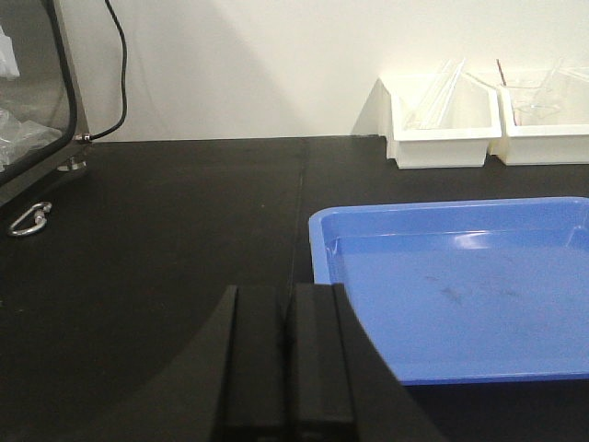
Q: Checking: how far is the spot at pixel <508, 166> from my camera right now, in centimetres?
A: I'd say 71.2 cm.
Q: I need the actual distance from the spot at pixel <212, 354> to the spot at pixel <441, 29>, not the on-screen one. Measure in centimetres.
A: Close to 87.1 cm.
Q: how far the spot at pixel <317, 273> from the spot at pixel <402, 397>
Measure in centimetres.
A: That's roughly 34.3 cm.
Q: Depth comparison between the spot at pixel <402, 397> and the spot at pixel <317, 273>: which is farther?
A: My answer is the spot at pixel <317, 273>.
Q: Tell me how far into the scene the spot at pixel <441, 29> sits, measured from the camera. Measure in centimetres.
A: About 83.0 cm from the camera.
